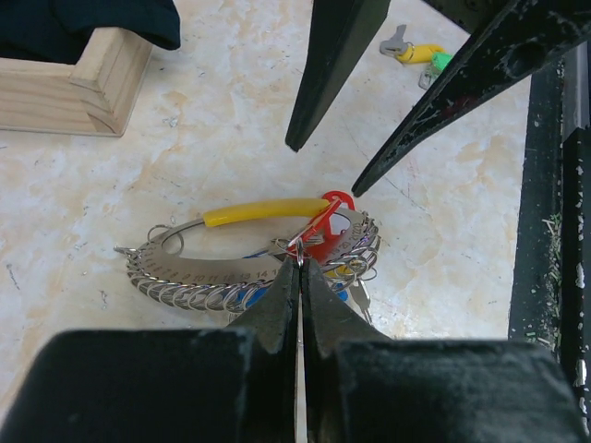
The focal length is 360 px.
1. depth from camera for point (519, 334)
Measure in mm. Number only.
231
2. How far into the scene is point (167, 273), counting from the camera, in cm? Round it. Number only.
18
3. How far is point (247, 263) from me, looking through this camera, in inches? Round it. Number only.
7
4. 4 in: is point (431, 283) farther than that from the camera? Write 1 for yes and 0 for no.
1
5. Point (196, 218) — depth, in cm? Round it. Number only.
24
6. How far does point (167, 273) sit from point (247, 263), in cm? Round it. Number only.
4
